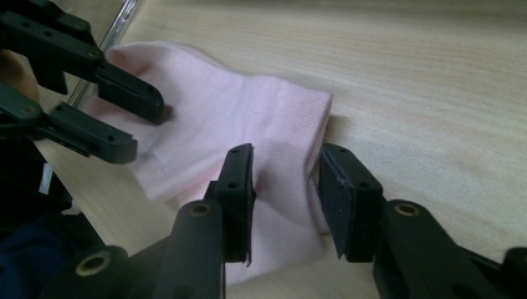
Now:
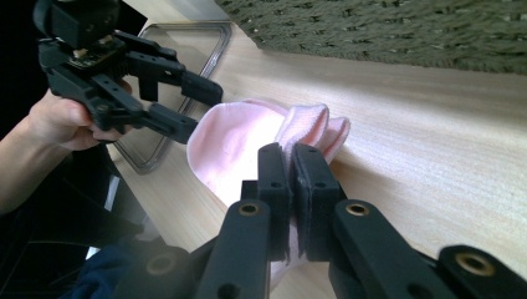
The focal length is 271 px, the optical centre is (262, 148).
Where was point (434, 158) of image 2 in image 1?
[385, 71]
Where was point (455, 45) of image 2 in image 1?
out of view
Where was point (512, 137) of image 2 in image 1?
[471, 36]
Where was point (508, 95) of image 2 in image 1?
out of view
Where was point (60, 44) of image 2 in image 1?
out of view
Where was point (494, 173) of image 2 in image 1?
[450, 80]
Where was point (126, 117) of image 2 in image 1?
moved
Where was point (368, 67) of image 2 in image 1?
out of view
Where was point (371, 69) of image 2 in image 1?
out of view
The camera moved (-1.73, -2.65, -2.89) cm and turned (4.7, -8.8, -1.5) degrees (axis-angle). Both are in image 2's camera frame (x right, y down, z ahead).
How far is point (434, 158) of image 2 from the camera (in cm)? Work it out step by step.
Match in image 1: (385, 71)
Lens distortion: small
Without the rotation = (385, 71) rotated by (-4.7, 8.8, 1.5) degrees = (438, 93)
Shift in y = 93 − 158 = -65 px
Pixels from centre = 93 − 148 = -55 px
Depth = (focal length × move down − pixels from centre × move ahead) ÷ shift = (271 × (-2.65) − (-55) × (-2.89)) ÷ (-65) = (-718.15 − 158.95) ÷ (-65) = -877.1 ÷ (-65) = 13.5 cm
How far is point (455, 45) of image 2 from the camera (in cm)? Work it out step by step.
Match in image 1: out of view, so can't triangulate
Estimated depth ≈ 12.8 cm
